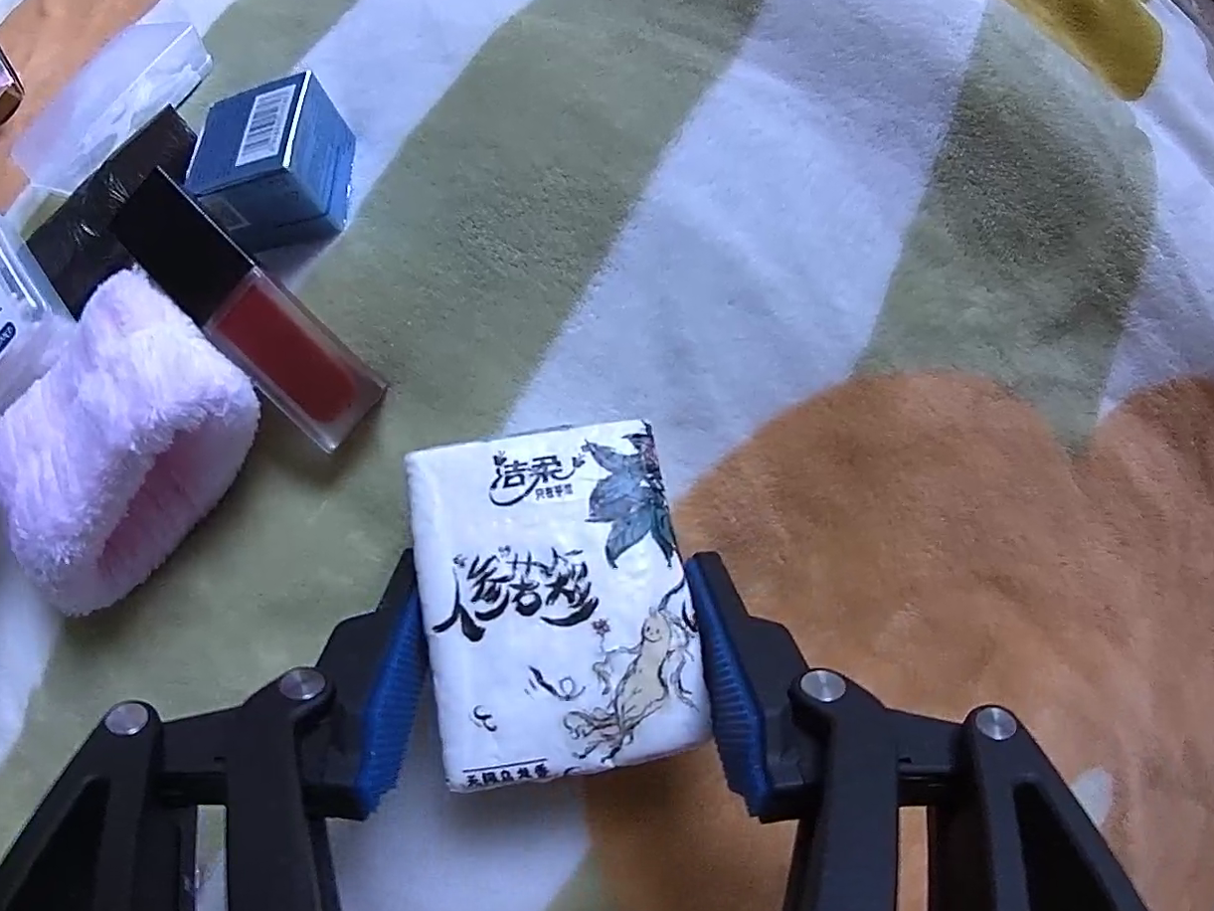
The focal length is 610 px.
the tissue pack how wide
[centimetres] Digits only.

4.6

